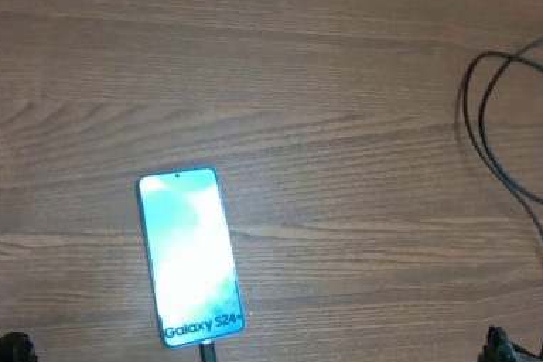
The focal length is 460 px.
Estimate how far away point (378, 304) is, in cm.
47.1
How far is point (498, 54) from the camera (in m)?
0.585
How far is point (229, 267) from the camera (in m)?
0.429
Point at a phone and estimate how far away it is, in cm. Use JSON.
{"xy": [181, 202], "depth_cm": 42.9}
